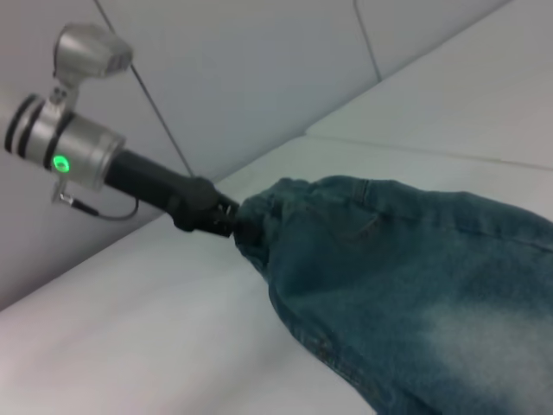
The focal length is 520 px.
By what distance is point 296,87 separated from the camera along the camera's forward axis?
880mm

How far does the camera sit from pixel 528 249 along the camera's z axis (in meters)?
0.389

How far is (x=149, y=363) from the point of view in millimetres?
486

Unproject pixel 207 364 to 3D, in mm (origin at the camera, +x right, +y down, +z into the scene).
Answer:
(-63, 133, 448)

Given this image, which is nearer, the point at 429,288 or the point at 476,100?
the point at 429,288

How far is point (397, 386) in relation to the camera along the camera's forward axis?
33.1 cm

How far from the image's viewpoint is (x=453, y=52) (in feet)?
3.096

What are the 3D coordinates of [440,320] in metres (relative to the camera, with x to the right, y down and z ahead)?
(0.109, 0.077, 0.363)

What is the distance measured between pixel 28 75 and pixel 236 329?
45.4 centimetres

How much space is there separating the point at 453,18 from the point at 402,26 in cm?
12.7

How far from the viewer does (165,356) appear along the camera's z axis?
48.5cm

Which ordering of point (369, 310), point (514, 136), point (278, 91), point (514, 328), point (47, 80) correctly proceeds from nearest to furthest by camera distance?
1. point (514, 328)
2. point (369, 310)
3. point (514, 136)
4. point (47, 80)
5. point (278, 91)

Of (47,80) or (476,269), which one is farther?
(47,80)

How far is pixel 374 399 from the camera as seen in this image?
1.102ft

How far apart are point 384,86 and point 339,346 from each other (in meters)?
0.661

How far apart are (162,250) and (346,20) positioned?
497 millimetres

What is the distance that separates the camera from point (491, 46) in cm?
88.8

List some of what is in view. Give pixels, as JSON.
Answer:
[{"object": "bunched waist fabric", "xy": [268, 216]}]
